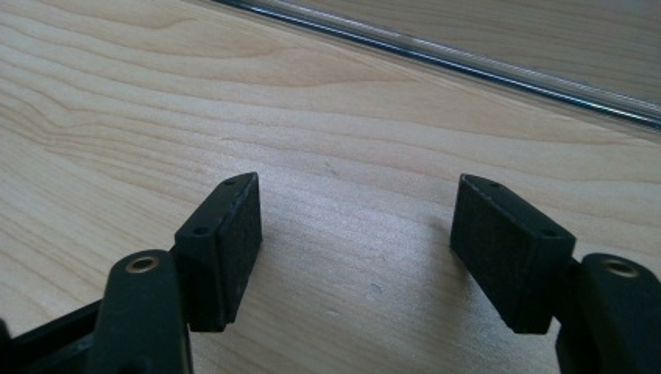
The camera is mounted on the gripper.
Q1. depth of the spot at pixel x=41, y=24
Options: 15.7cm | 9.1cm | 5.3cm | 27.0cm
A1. 15.7cm

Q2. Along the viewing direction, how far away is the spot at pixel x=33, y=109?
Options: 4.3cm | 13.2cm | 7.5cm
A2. 13.2cm

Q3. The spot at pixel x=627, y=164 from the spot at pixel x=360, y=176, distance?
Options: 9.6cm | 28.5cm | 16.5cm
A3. 9.6cm

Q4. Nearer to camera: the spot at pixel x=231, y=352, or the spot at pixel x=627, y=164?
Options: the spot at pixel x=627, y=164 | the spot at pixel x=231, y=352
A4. the spot at pixel x=231, y=352

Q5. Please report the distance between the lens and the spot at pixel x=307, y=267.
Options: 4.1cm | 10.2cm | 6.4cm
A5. 10.2cm

